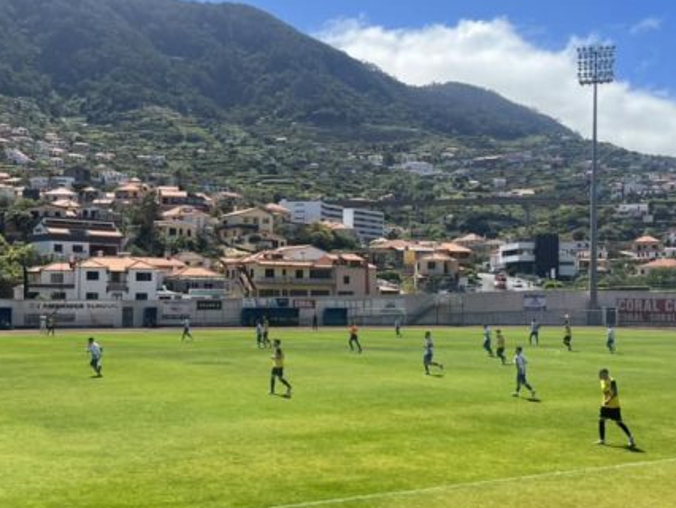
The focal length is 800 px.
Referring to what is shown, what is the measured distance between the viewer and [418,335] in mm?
68159

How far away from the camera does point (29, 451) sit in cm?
1689

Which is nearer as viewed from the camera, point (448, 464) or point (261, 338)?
point (448, 464)

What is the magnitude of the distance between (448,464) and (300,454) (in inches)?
124

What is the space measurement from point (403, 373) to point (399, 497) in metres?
20.9

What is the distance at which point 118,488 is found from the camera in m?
14.0

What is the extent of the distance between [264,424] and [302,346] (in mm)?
31321

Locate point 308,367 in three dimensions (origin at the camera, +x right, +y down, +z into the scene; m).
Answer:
(-1.40, 5.38, 37.53)

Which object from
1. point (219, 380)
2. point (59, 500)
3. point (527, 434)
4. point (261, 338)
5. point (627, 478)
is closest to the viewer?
point (59, 500)

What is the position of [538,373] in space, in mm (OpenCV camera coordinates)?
(8890, 5361, 36140)

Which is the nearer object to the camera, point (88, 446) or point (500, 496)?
point (500, 496)

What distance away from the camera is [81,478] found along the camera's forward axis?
14.6 metres

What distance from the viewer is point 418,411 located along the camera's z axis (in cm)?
2384

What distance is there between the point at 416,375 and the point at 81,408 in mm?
15638

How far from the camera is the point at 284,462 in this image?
16.4 m

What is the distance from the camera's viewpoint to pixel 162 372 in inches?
1350

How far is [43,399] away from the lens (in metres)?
25.1

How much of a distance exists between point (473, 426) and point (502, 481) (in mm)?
6274

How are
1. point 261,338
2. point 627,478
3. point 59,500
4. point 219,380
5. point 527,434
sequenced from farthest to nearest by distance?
point 261,338
point 219,380
point 527,434
point 627,478
point 59,500

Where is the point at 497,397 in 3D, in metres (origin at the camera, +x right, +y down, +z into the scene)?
(5.39, 4.90, 27.46)

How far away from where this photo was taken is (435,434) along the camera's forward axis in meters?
20.2

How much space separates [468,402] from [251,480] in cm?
1282
